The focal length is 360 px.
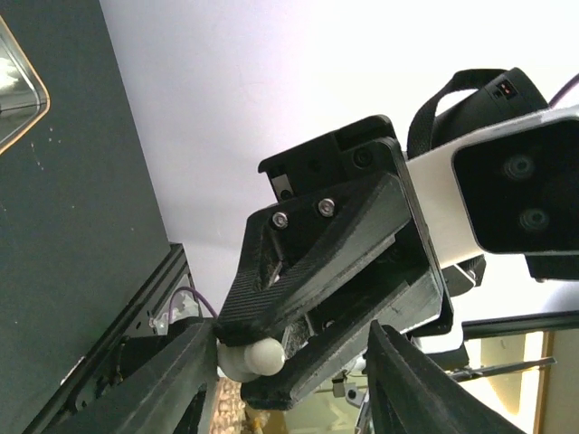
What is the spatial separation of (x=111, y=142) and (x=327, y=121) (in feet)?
1.228

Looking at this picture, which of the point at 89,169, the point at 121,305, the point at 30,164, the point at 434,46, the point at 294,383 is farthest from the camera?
the point at 434,46

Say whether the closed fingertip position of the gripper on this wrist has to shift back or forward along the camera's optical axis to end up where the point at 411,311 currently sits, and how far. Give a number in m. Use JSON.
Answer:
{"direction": "forward", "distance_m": 0.028}

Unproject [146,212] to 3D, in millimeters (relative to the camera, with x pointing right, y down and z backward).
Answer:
(-257, -11, -628)

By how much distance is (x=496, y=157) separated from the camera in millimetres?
118

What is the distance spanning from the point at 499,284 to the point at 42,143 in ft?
3.012

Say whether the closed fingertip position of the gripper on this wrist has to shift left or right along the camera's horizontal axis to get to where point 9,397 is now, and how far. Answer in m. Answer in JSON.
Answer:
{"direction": "left", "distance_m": 0.260}

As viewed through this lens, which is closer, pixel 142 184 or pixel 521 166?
pixel 521 166

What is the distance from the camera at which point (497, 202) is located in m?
0.123

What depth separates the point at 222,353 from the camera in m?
0.092

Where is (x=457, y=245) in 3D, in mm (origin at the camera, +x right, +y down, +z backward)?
(69, 11, -147)

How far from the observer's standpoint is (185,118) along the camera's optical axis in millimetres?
670

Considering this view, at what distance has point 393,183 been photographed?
0.410ft

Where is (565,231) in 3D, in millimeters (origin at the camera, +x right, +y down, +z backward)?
(87, 4, -111)

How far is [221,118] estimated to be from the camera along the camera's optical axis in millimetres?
670

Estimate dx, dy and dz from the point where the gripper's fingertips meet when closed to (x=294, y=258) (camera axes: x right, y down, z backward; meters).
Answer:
(0.001, -0.017, -0.049)

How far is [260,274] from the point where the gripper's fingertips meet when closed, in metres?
0.027

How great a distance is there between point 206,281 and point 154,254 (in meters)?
0.181

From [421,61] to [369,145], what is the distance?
590mm

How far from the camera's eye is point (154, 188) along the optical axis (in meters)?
0.716

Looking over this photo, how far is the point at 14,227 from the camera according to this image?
35.1 centimetres

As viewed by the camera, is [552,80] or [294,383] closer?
[294,383]

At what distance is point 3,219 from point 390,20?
628 mm

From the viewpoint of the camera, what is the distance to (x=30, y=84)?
332mm

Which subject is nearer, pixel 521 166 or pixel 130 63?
pixel 521 166

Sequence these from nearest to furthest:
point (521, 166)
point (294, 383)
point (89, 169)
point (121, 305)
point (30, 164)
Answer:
point (294, 383) → point (521, 166) → point (30, 164) → point (89, 169) → point (121, 305)

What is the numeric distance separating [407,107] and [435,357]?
44.3 cm
